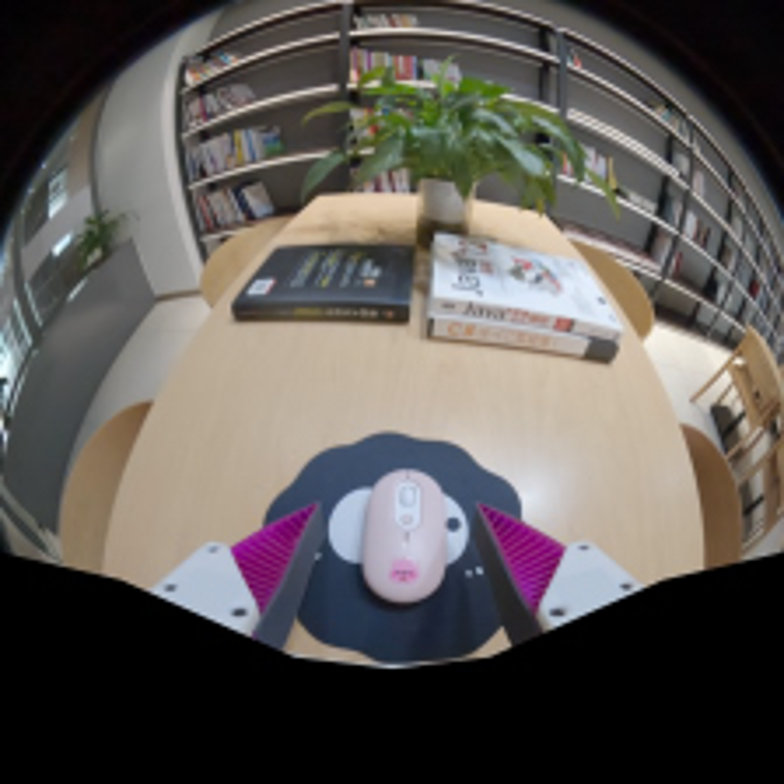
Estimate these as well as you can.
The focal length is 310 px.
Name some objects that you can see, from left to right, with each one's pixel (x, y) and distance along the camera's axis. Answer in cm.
wooden chair: [239, 250]; 68.0 cm
white book: [257, 197]; 156.3 cm
black book: [295, 281]; 39.6 cm
pink computer mouse: [404, 516]; 20.4 cm
white book: [446, 327]; 35.1 cm
black mouse pad: [463, 614]; 17.9 cm
white book: [470, 278]; 36.3 cm
wooden chair: [635, 302]; 53.9 cm

